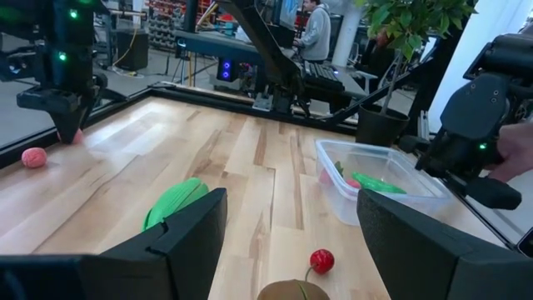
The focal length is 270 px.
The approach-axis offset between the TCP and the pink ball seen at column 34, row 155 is 24 cm.
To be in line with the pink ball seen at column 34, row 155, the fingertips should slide 33 cm left.
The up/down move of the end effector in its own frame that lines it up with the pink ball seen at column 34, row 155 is 7 cm down.
